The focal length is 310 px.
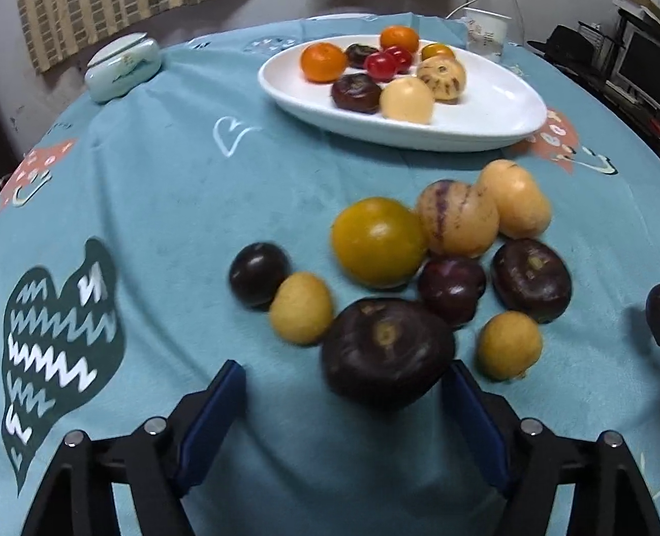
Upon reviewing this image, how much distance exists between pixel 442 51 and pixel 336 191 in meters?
0.234

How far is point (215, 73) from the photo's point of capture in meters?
0.319

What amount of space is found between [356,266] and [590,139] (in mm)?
312

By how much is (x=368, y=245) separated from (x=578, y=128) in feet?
1.024

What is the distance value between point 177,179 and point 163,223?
42mm

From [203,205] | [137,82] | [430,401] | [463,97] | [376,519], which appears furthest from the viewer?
[137,82]

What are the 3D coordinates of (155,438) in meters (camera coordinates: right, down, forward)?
(-0.046, 0.043, 0.062)

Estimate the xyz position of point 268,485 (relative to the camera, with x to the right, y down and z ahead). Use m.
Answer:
(-0.023, 0.078, 0.091)

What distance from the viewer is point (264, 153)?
19.9 cm

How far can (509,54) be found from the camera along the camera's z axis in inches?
14.28

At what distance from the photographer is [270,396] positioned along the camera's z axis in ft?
0.367

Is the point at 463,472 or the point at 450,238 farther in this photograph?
the point at 450,238

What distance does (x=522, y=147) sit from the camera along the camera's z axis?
7.99 inches

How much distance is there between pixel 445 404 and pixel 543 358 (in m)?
0.055

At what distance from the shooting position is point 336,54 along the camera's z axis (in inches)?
9.52

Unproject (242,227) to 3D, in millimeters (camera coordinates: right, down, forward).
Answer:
(-47, -22, 163)

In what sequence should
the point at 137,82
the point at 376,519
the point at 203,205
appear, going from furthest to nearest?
the point at 137,82 → the point at 203,205 → the point at 376,519

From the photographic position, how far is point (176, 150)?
0.216 meters

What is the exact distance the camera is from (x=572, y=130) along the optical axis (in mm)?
230

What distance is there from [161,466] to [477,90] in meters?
0.363

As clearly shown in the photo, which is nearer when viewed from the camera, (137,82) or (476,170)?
(476,170)

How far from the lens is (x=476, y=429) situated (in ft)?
0.248
